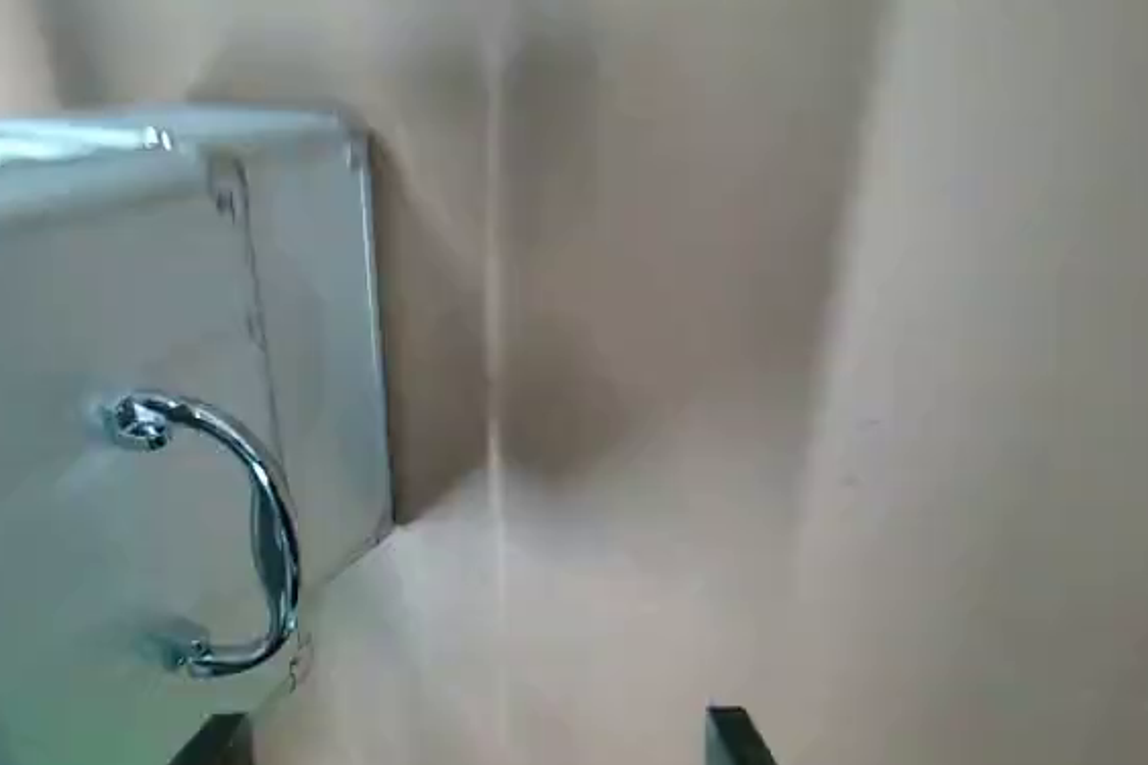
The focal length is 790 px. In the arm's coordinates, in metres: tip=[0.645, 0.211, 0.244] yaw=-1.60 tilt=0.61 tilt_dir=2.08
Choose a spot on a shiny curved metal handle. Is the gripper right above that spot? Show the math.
Shiny curved metal handle: at (143, 417)
Spot straight below the gripper: (793, 374)
Error right in the image ≈ -0.182 m
Error up in the image ≈ 0.009 m (as if seen from straight overhead; perspective puts the point's pixel below the landing spot)
Image right, in the arm's axes = (cos(yaw), sin(yaw)) = (cos(-1.60), sin(-1.60)) = (-0.029, -1.000)
Image up, in the arm's axes = (-sin(yaw), cos(yaw)) = (1.000, -0.029)
Move = error right × image right + error up × image up = -0.182 × (-0.029, -1.000) + 0.009 × (1.000, -0.029) = (0.014, 0.182) m
Goal = tip + move = (0.645, 0.211) + (0.014, 0.182) = (0.659, 0.393) m
Distance to move = √(0.014² + 0.182²) = 0.183 m
Lined up (within 0.02 m)? 0.183 ≥ 0.02, so no
